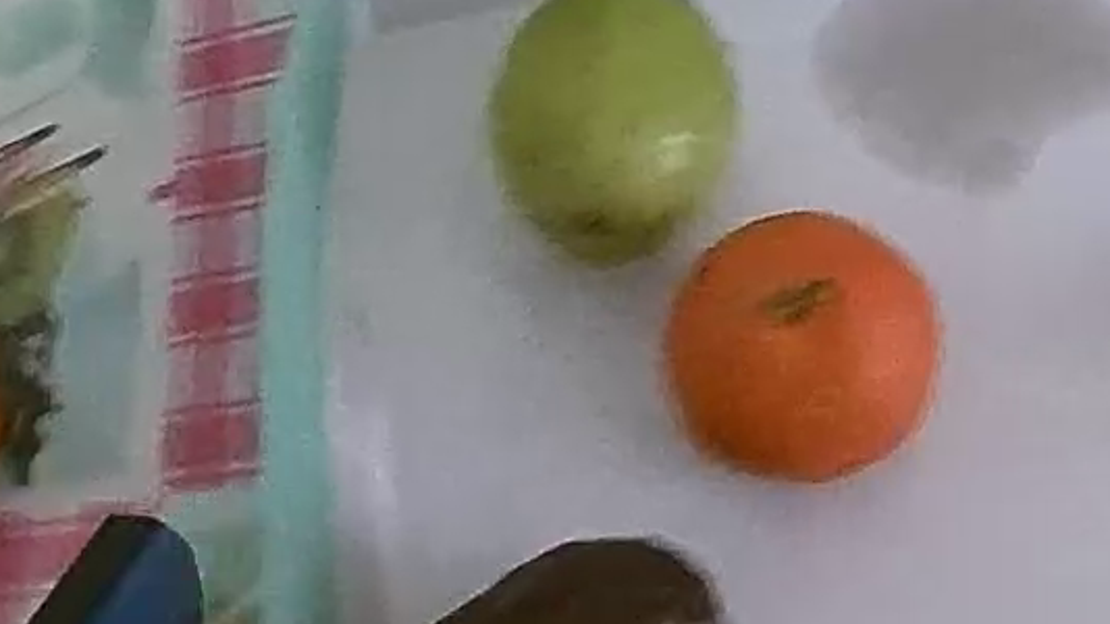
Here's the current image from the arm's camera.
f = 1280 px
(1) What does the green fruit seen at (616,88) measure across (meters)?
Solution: roughly 0.038 m
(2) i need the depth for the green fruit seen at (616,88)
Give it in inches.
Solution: Roughly 7.3 in from the viewpoint.
